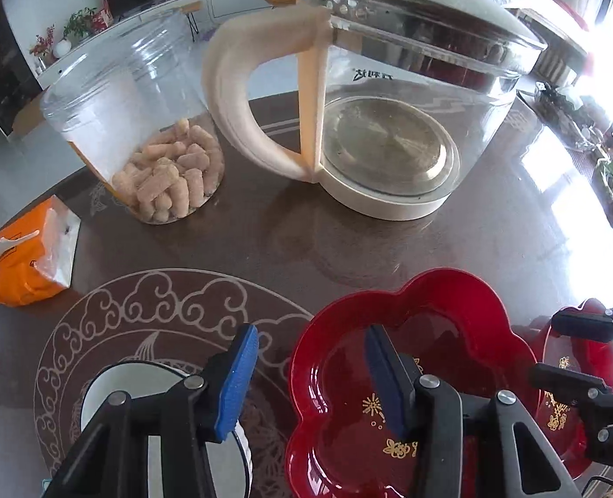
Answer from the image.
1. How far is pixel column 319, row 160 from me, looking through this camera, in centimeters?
20.0 centimeters.
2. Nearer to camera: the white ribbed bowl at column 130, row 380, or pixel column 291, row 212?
The white ribbed bowl at column 130, row 380.
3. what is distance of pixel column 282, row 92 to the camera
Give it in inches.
11.8 inches.
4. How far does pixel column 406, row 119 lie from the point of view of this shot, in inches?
8.3 inches.
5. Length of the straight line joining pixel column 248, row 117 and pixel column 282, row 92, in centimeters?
19.0 centimeters.
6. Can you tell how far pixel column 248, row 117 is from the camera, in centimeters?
14.9 centimeters.
